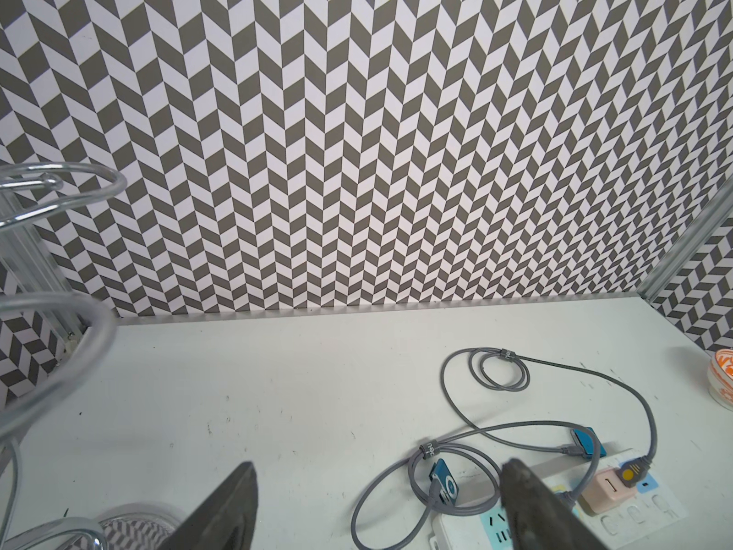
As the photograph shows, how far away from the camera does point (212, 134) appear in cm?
38.9

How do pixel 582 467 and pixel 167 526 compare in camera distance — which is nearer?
pixel 167 526

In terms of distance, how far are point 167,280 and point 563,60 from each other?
2.110 ft

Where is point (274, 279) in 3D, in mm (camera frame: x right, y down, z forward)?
(-157, 11, 531)

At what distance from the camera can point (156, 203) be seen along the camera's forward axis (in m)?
0.424

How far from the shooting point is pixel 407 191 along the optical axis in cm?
48.8

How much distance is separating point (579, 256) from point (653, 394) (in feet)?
0.858

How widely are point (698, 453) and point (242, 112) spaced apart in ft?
2.555

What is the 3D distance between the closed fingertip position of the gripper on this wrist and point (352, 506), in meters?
0.312

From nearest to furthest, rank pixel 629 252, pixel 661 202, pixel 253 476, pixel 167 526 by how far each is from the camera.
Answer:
pixel 253 476, pixel 167 526, pixel 661 202, pixel 629 252

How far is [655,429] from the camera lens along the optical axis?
43.3 cm

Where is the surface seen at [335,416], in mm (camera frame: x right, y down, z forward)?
(-43, 186, 418)

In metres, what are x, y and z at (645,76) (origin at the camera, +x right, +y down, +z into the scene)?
(0.392, -0.263, 0.457)

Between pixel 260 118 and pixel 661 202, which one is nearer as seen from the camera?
pixel 260 118

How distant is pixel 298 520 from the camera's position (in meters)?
0.320

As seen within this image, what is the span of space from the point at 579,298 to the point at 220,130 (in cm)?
77.4

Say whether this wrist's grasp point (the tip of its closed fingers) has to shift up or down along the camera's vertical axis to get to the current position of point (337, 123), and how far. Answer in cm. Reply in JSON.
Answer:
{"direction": "up", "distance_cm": 23.7}

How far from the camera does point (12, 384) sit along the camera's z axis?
0.366 metres

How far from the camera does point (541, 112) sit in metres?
0.458

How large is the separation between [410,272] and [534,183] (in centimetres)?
24.5

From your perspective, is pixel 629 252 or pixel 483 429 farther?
pixel 629 252

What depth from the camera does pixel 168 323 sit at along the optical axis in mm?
511

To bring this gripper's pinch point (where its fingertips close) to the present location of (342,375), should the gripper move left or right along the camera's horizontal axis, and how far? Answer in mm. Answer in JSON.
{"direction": "left", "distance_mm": 36}

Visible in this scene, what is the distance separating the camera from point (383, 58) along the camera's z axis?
1.239ft

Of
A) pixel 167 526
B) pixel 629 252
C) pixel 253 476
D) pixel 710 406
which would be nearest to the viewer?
pixel 253 476

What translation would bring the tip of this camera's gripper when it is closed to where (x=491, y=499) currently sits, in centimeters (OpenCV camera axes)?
(14.3, 18.5, 24.9)

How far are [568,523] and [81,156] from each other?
528mm
